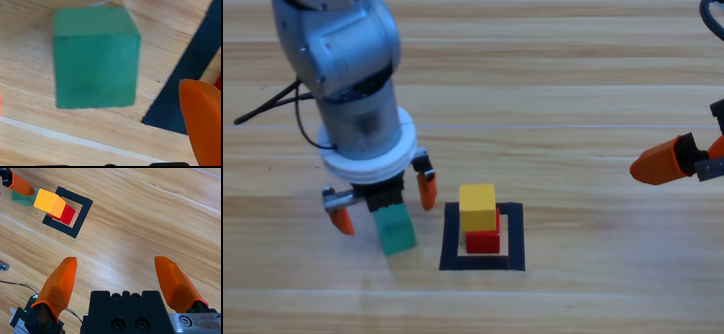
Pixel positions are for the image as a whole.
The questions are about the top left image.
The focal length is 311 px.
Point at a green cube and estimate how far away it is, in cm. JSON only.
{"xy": [95, 57], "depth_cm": 14.3}
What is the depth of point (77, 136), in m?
0.219
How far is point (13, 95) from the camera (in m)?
0.201
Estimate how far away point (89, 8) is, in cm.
17.1
